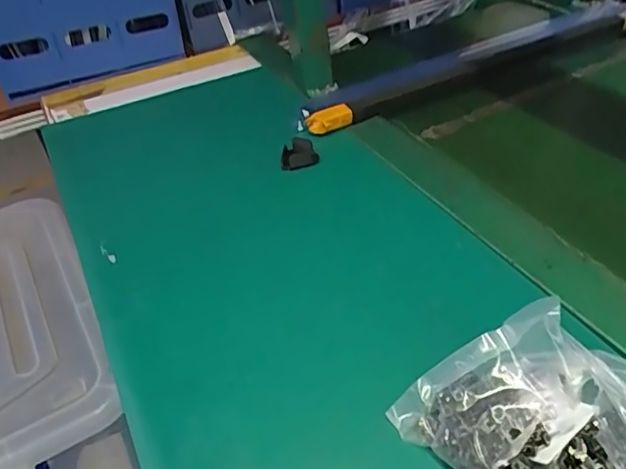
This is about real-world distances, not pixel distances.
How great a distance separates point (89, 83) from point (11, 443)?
505mm

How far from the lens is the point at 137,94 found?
73.7 cm

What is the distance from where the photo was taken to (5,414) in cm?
78.6

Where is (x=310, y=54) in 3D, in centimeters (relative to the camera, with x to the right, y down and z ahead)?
(-0.3, -22.6, 68.6)

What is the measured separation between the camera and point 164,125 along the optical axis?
2.580 feet

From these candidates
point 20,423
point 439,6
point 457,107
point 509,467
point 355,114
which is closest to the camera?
point 509,467

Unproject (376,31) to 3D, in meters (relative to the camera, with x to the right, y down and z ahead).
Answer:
(0.111, -0.354, 0.951)

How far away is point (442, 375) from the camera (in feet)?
1.07

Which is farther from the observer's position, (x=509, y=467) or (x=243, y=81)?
(x=243, y=81)

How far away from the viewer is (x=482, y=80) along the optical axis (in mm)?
683

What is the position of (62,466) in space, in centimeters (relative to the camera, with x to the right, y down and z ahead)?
(-42.1, 38.9, 91.4)

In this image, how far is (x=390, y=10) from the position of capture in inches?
37.94

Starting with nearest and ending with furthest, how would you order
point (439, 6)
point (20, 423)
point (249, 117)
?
point (20, 423)
point (249, 117)
point (439, 6)

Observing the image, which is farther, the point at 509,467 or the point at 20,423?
the point at 20,423

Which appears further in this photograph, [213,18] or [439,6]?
[439,6]

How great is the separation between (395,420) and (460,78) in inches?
18.42

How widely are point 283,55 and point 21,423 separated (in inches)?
26.36

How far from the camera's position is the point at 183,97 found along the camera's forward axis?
746mm

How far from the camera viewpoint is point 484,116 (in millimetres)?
617

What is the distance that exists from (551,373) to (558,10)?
2.259ft

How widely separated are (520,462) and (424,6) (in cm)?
90.1

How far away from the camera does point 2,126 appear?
2.497ft

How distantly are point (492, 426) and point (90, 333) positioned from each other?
0.83m
